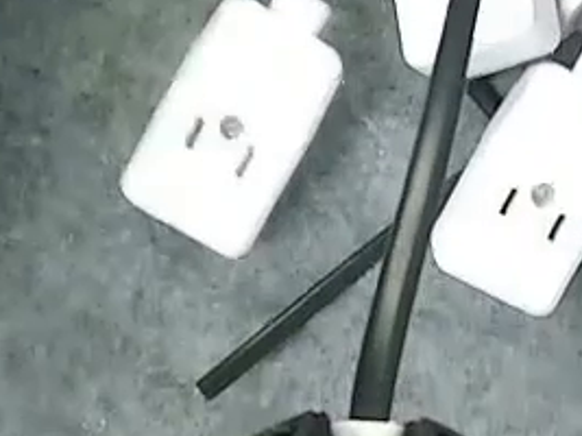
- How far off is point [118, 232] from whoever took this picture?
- 9.4 inches
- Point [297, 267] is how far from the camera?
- 9.3 inches
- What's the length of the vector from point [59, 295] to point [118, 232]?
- 0.8 inches
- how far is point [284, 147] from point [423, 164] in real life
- 2.6 inches
